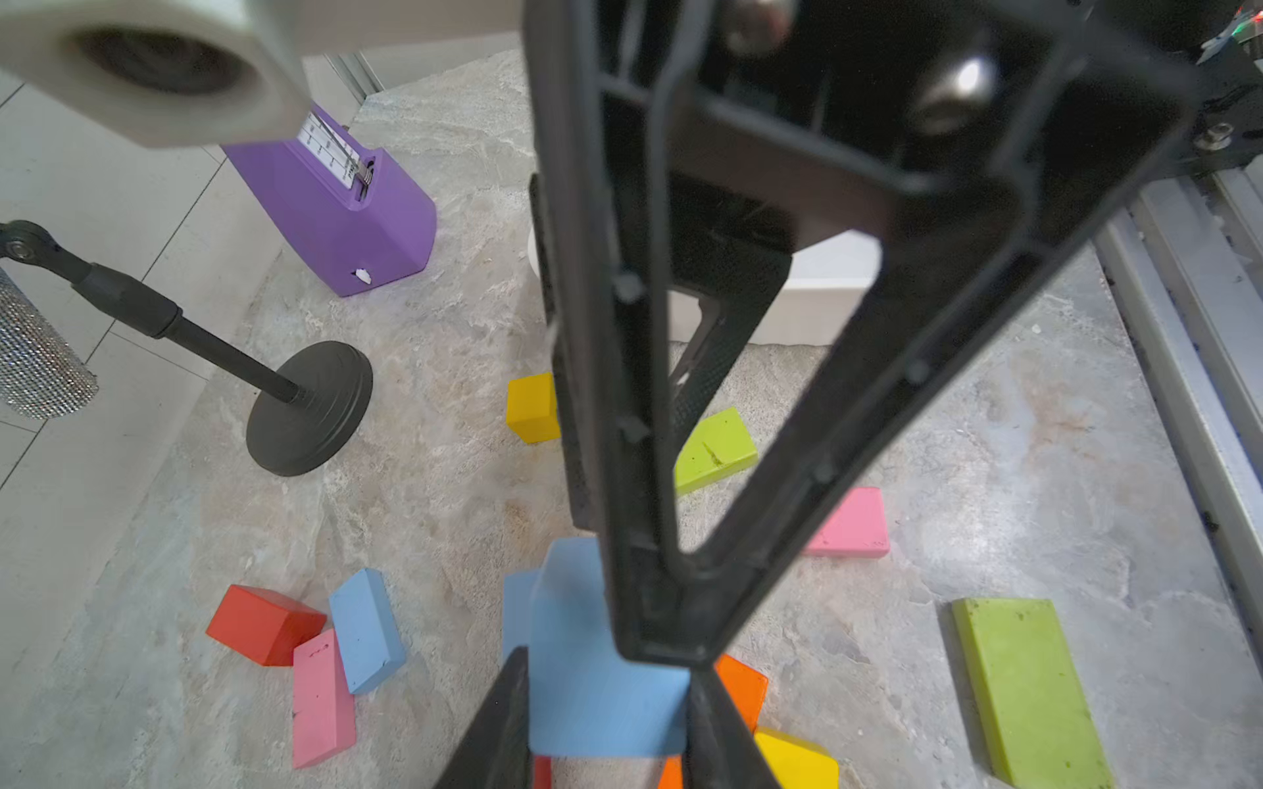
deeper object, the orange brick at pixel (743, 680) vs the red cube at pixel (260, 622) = The red cube.
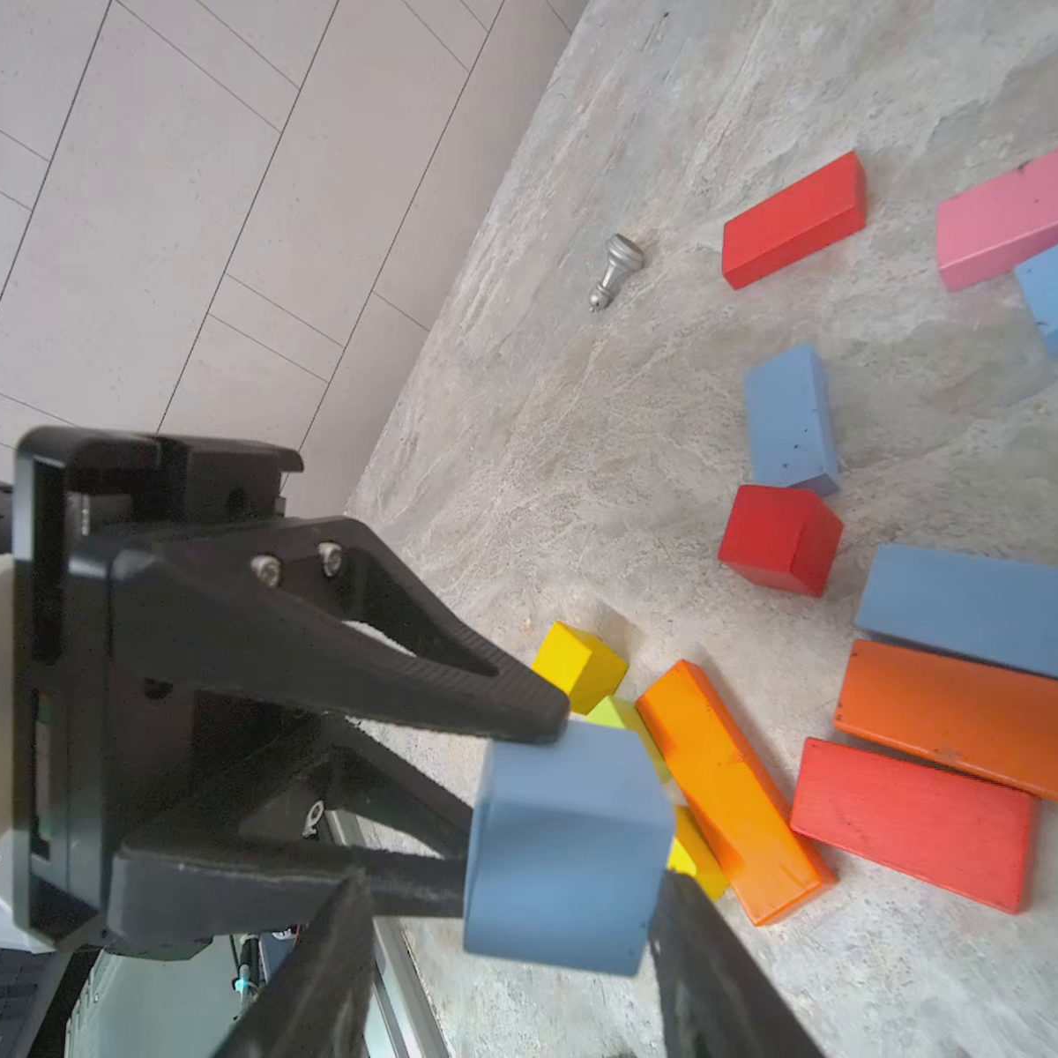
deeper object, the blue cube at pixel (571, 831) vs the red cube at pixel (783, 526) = The red cube.
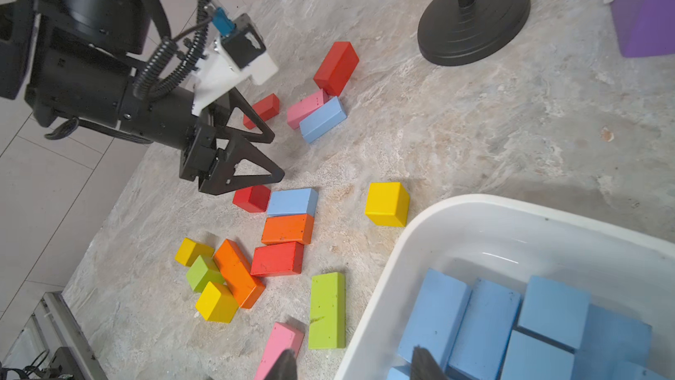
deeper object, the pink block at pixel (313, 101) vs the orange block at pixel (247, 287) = The pink block.
